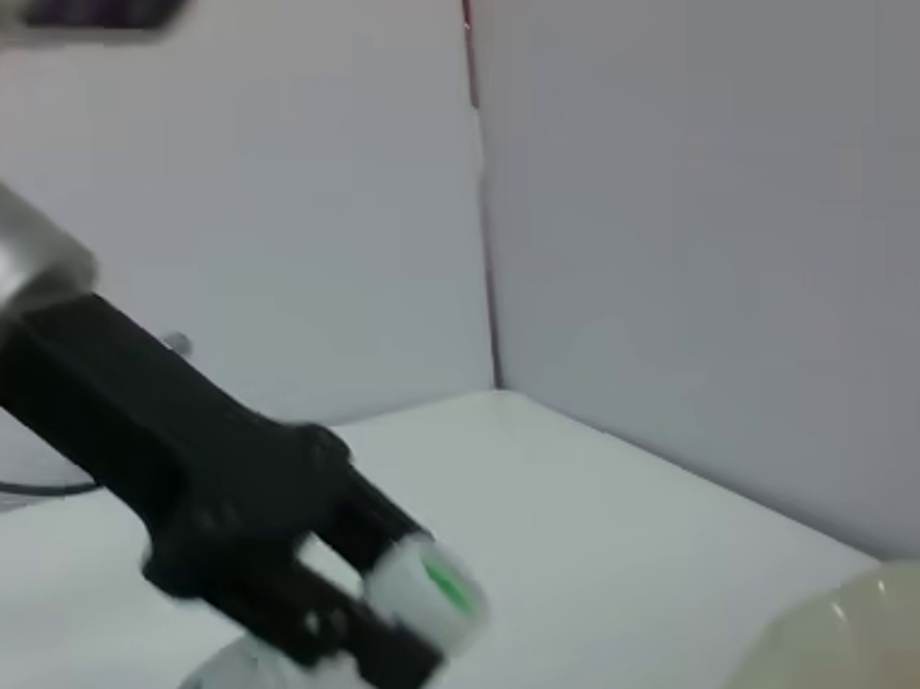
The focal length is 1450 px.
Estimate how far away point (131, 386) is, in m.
0.397
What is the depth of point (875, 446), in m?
0.671
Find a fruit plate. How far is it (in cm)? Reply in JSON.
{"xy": [873, 644], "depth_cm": 52.6}
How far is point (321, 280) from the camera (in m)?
0.906
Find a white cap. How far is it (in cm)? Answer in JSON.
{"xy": [417, 589], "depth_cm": 41.5}
